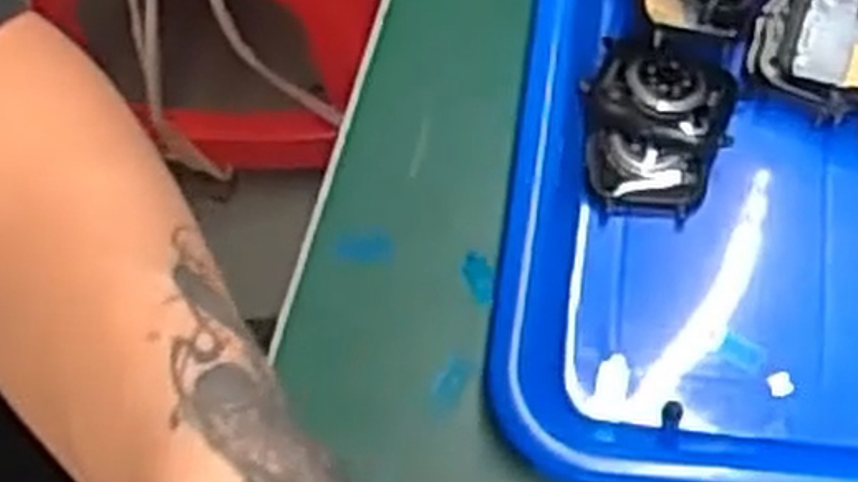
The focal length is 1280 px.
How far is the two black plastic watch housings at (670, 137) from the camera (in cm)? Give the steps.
Edges: (660, 39), (660, 213)
Actual size ≈ 5.4 cm
Size in the image = 213 − 39 = 174 px
Depth = focal length × actual size ÷ size in the image = 1280 × 5.4 ÷ 174 = 39.7 cm
